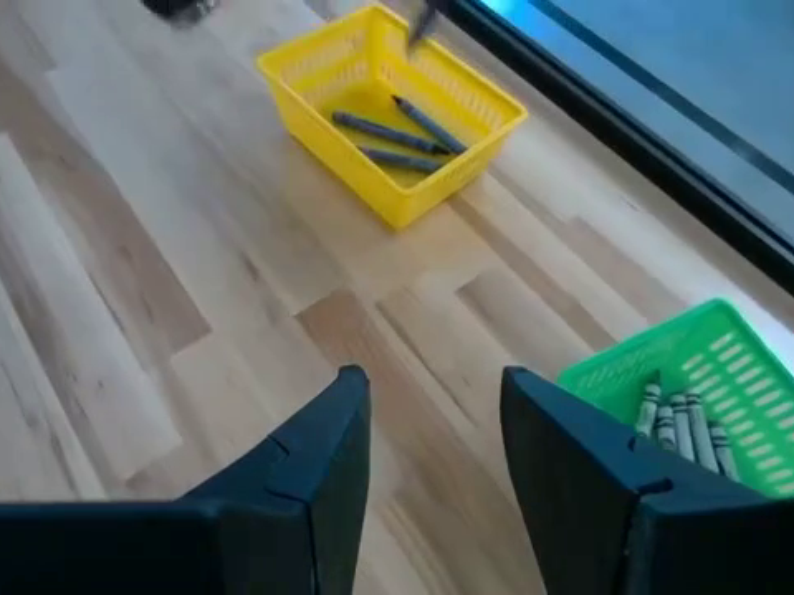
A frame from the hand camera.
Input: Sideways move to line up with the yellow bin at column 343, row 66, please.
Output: Estimate: 5cm to the left.
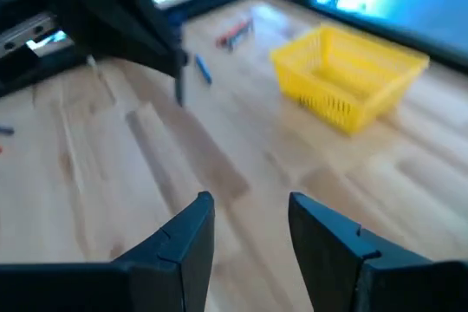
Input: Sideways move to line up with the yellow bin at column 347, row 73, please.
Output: Estimate: 16cm to the right.
